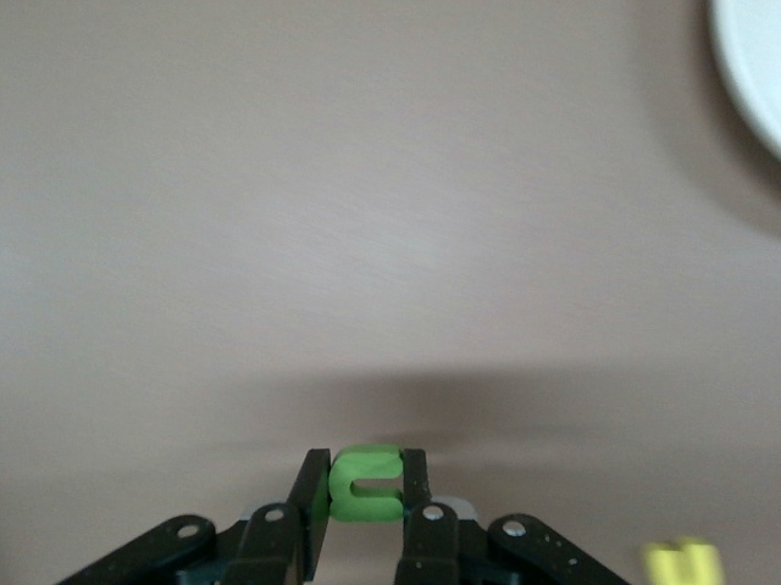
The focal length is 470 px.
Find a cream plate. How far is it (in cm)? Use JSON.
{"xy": [752, 61], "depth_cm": 20.3}
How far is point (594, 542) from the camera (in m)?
0.213
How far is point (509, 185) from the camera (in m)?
0.219
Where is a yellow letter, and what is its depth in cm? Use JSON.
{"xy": [685, 563], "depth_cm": 20.6}
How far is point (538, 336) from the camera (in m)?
0.217
